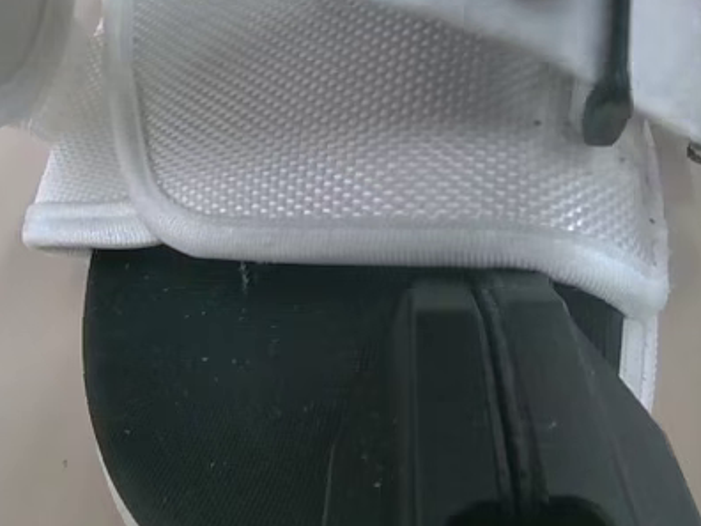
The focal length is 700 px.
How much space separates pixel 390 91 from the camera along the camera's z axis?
9.6 cm

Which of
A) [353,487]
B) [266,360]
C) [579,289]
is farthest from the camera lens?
[266,360]

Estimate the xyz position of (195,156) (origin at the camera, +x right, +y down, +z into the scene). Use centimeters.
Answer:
(-2.4, -1.7, 11.2)

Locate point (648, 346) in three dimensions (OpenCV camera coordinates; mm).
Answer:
(42, 12, 94)

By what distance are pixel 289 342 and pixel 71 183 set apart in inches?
2.15

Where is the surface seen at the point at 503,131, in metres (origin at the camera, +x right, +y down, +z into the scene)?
(0.020, -0.017, 0.088)

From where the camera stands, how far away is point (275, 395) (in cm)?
10.3

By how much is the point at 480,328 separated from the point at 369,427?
0.01 metres

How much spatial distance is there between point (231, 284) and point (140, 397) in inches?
0.94

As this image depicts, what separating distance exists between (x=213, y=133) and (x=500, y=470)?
75mm

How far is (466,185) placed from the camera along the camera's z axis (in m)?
0.09

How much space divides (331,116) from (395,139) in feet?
0.04

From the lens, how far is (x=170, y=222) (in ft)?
0.36

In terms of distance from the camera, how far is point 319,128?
100 mm

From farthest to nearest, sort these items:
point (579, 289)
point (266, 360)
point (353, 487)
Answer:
1. point (266, 360)
2. point (579, 289)
3. point (353, 487)

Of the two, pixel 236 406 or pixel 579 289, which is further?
pixel 236 406

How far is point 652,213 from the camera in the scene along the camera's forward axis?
0.10 meters

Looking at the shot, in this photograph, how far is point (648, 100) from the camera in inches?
2.99

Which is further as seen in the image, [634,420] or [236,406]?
[236,406]

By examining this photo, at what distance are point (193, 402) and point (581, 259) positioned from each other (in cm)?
6.3

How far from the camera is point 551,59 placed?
7.0 cm

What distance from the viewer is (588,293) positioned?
8.5 cm

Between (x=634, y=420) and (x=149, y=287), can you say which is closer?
(x=634, y=420)
